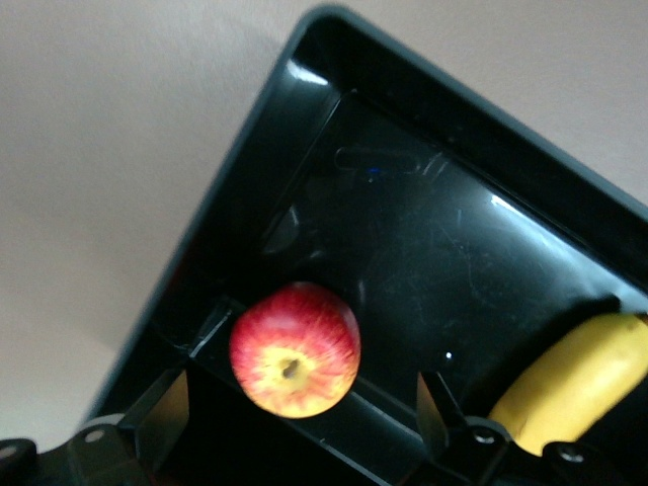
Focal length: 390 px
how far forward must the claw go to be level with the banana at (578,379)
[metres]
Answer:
0.050 metres
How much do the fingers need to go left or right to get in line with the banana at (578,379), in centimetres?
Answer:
right 15.0 centimetres
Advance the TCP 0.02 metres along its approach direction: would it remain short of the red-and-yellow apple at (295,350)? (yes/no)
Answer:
yes
